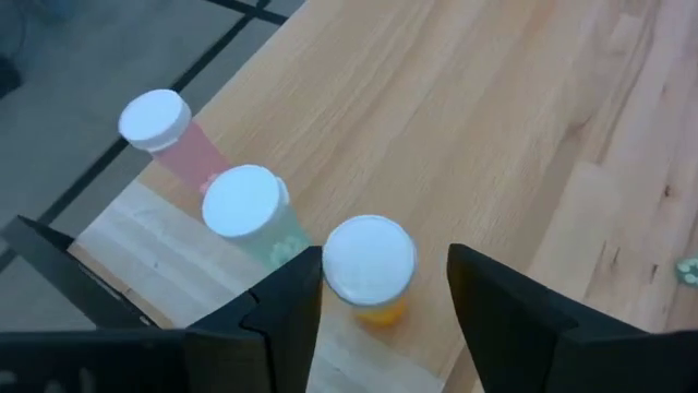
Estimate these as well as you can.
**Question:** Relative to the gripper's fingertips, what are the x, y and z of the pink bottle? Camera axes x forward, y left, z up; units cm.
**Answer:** (2.6, 8.5, 4.7)

